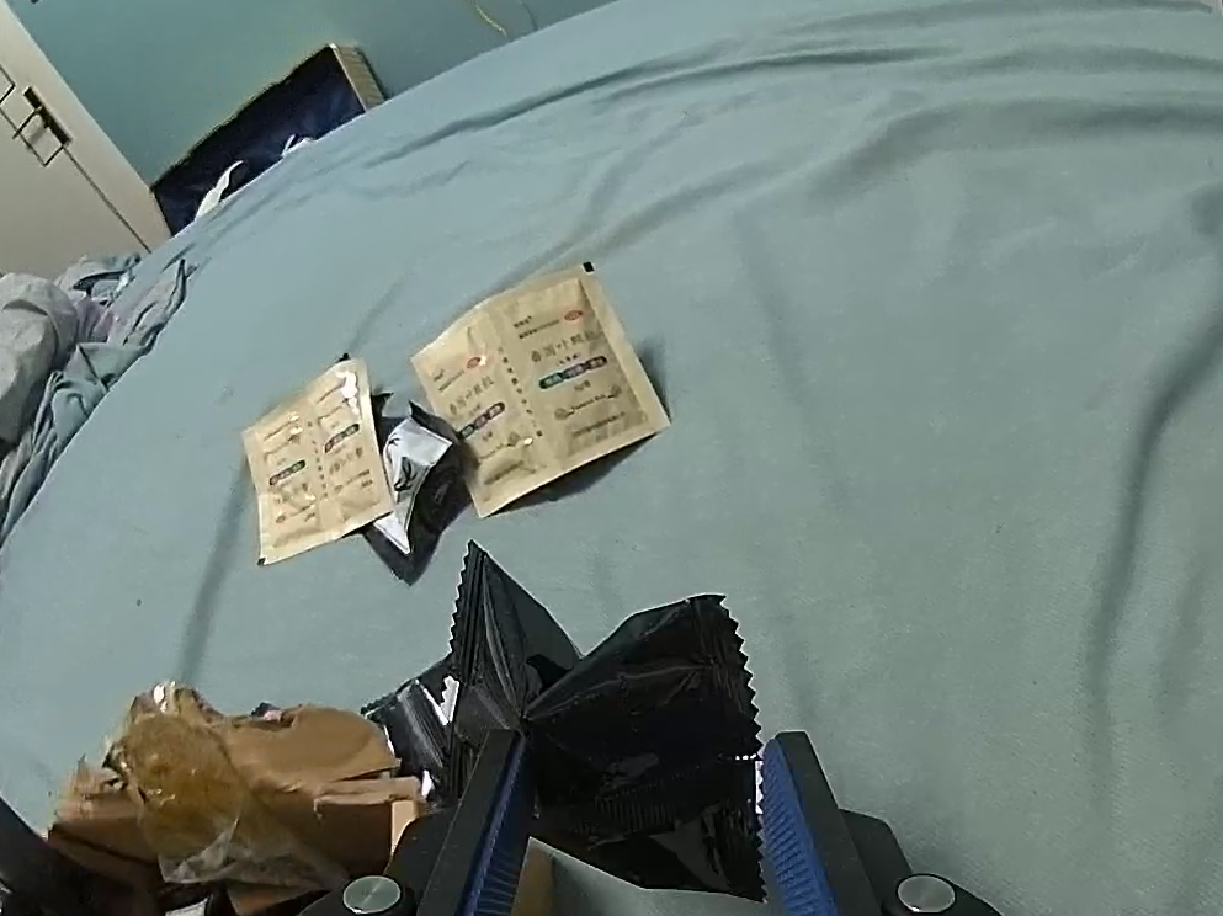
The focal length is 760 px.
the tan sachet at column 541, row 383 measured width ... 79mm
